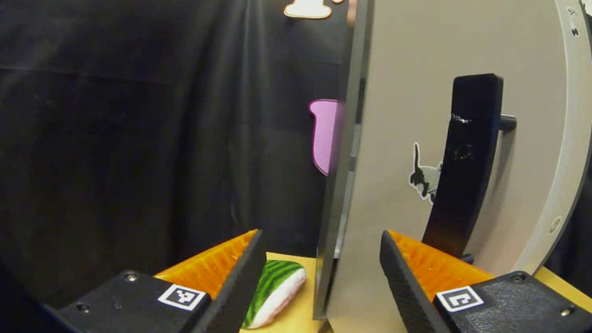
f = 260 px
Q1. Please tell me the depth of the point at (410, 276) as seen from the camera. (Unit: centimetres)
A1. 9.4 cm

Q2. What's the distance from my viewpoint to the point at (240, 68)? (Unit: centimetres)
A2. 81.0 cm

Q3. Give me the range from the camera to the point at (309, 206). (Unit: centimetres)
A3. 93.4 cm

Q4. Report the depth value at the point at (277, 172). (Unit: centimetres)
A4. 91.6 cm

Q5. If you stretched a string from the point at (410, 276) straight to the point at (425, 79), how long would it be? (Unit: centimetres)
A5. 17.2 cm

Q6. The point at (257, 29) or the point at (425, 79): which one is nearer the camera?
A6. the point at (425, 79)

